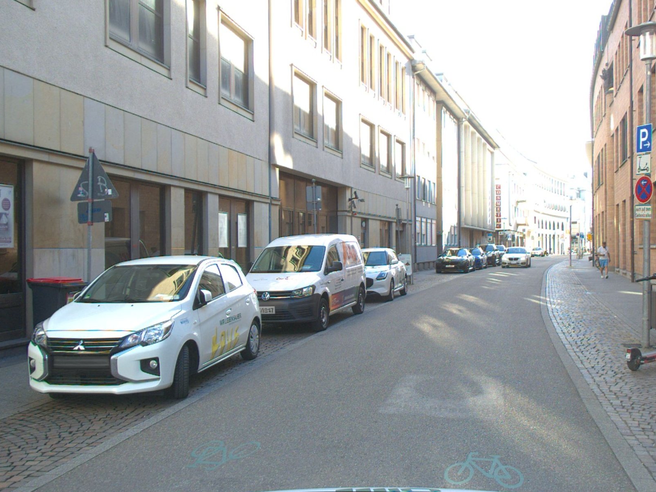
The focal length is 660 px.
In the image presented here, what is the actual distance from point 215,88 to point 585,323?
9.89 m

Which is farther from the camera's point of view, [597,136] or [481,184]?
[481,184]

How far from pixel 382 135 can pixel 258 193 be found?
15544mm

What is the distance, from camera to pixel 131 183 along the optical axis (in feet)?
41.9

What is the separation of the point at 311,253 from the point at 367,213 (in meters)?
15.8

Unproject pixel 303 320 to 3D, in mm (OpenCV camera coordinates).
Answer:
(-439, 1278, 12052)

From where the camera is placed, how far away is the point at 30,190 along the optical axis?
10.1 m

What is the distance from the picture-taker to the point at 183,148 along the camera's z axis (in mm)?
14619

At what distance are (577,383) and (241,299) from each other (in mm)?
4371

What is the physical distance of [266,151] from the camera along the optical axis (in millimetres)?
19617

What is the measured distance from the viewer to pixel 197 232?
15.4 m

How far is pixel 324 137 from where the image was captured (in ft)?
80.2

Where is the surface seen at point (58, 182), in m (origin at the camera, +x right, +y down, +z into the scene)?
(-4.23, -0.95, 10.59)

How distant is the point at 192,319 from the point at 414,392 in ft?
8.40

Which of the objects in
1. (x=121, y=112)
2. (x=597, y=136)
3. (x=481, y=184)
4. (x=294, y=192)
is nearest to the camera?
(x=121, y=112)

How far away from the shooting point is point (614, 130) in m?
34.8

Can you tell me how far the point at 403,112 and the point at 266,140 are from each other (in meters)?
18.3

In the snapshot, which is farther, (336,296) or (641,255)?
(641,255)

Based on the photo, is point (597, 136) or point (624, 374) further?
point (597, 136)

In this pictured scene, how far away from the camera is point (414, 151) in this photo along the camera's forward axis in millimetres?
38983

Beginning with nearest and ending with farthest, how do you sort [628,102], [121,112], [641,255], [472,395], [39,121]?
[472,395] → [39,121] → [121,112] → [641,255] → [628,102]

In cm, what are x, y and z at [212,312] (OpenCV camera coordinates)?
(-138, 76, 793)

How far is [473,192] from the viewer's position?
202 ft
